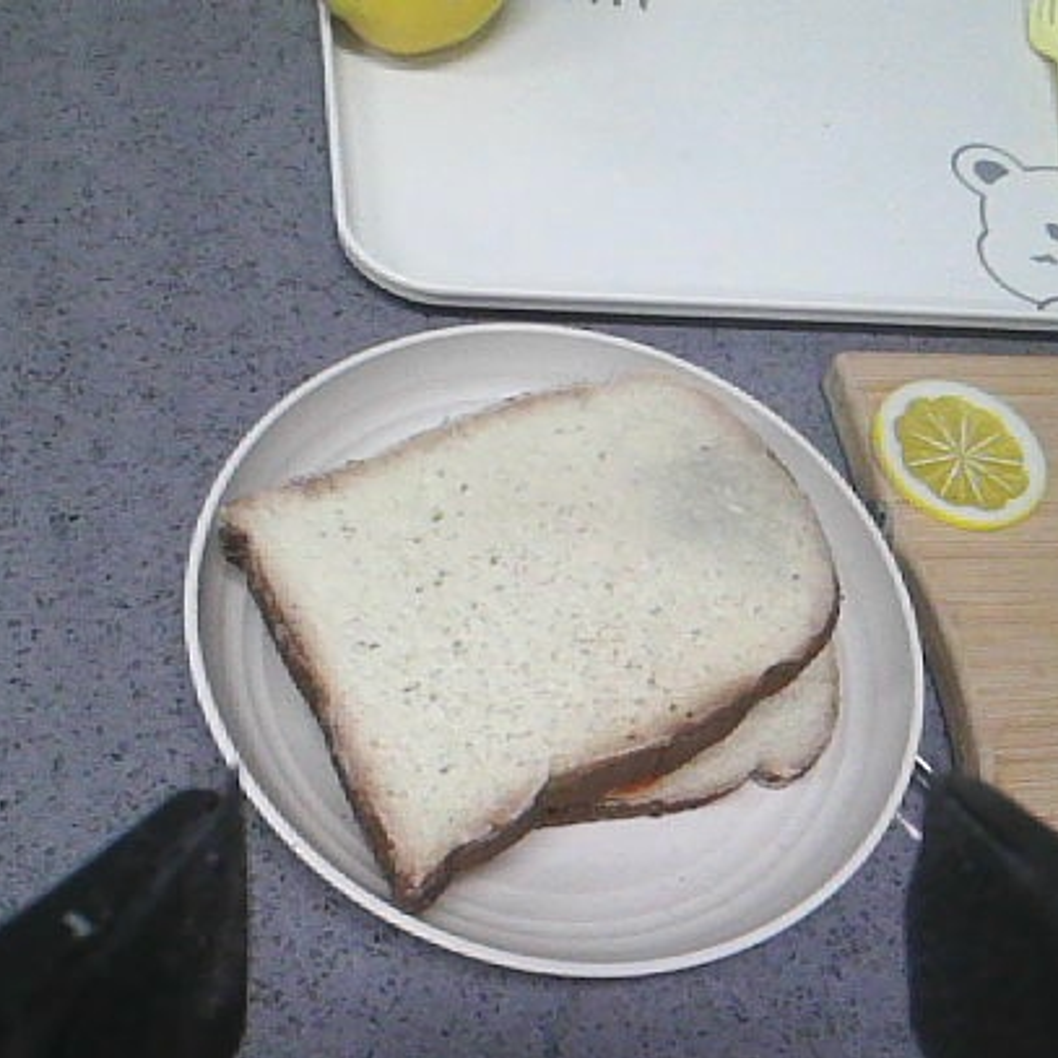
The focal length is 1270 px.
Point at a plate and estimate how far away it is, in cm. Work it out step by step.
Location: (614, 898)
Opposite edges: (216, 481), (890, 818)
Apparent size = √((890 − 216)² + (818 − 481)²) = 754 px
True size ≈ 19.5 cm
Depth = focal length × true size / apparent size = 1270 × 19.5 / 754 = 32.8 cm
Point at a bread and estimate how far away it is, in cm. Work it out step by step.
Location: (523, 609)
Opposite edges: (316, 709), (790, 476)
Apparent size = √((790 − 316)² + (709 − 476)²) = 528 px
True size ≈ 13.7 cm
Depth = focal length × true size / apparent size = 1270 × 13.7 / 528 = 33.0 cm
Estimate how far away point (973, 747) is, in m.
0.358
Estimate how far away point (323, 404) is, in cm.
36.3
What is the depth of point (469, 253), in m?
0.439
